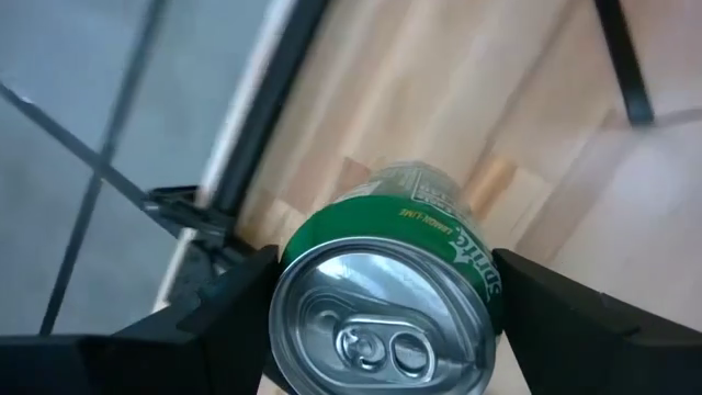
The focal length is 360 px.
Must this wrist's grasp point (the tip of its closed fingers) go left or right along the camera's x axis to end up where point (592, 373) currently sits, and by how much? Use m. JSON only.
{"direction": "right", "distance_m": 0.034}

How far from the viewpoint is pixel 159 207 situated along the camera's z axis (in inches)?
10.14

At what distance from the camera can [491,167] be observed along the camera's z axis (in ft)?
0.696

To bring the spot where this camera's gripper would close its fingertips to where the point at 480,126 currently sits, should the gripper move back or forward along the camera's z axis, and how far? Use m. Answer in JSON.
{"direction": "forward", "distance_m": 0.102}

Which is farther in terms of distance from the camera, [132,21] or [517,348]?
[132,21]

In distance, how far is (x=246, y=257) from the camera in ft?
0.860

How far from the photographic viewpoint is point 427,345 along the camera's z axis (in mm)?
80

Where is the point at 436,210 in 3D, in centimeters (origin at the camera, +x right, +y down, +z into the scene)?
(2.1, 0.2, 9.3)

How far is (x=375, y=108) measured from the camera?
23.1 cm

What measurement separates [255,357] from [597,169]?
201 millimetres

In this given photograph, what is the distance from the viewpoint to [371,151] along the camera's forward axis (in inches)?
9.24

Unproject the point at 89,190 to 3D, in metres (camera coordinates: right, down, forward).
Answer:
(-1.018, -0.040, 1.354)

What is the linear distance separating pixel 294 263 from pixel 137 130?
1423 millimetres

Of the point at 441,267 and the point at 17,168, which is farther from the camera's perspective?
the point at 17,168

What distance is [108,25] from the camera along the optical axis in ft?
4.064

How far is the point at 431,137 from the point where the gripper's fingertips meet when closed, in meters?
0.132

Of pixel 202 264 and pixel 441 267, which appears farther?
pixel 202 264

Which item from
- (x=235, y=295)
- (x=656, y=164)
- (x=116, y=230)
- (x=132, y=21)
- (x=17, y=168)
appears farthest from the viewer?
(x=17, y=168)

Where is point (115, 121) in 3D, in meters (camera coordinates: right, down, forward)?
(-0.869, -0.290, 1.284)

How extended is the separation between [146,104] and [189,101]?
0.630ft

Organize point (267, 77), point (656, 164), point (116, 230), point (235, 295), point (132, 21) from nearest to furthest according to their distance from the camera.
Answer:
point (235, 295), point (656, 164), point (267, 77), point (132, 21), point (116, 230)

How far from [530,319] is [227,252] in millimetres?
225

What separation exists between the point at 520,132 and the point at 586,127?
3.3 centimetres

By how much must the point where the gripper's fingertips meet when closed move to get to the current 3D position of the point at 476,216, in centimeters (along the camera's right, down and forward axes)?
(6.5, -0.9, 10.9)

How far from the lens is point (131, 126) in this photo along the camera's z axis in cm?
126.7

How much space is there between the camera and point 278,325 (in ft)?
0.293

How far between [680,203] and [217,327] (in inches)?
9.12
